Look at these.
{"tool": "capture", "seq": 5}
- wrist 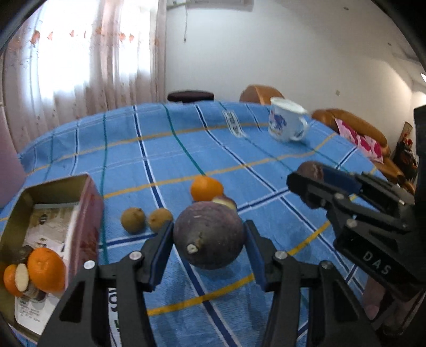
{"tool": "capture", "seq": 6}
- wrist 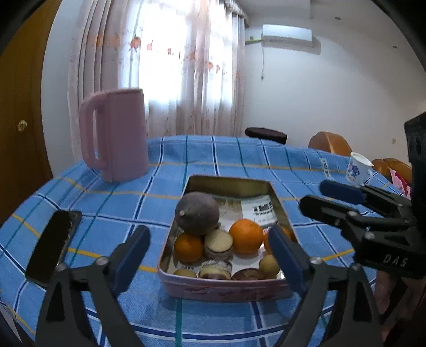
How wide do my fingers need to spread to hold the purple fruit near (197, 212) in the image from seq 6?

1.9 in

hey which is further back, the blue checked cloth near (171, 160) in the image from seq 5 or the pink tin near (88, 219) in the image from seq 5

Farther: the blue checked cloth

